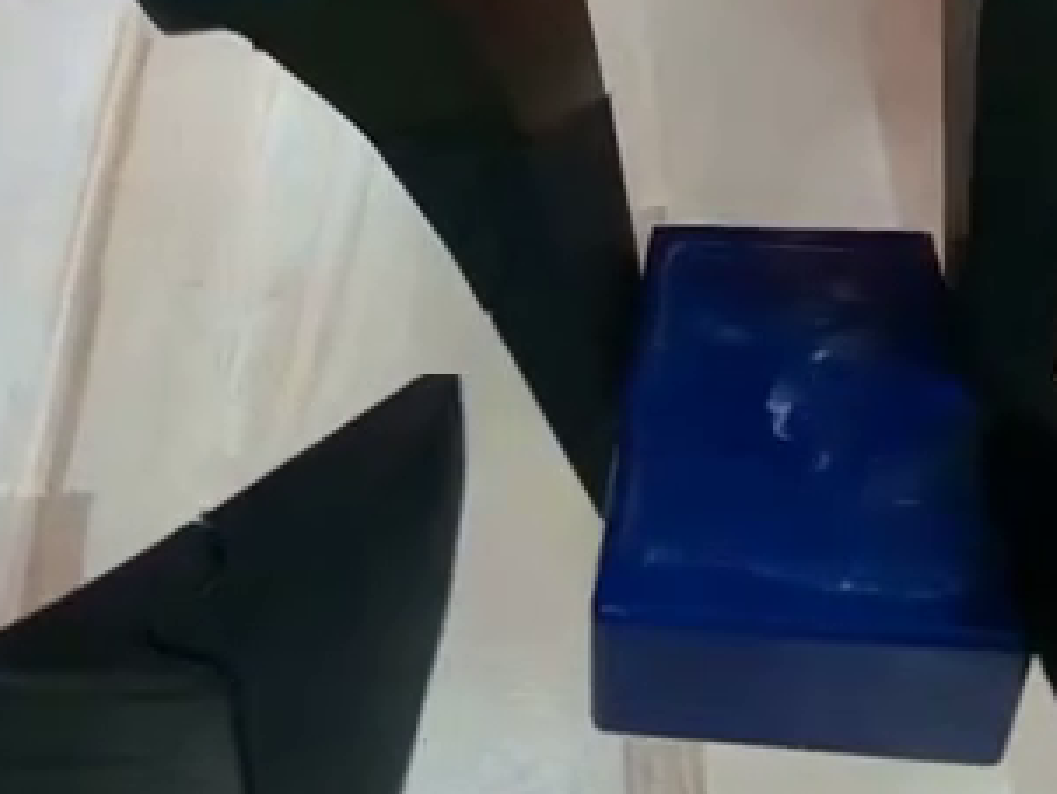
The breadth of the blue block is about 1.3 inches.
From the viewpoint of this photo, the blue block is 3.5 inches away.
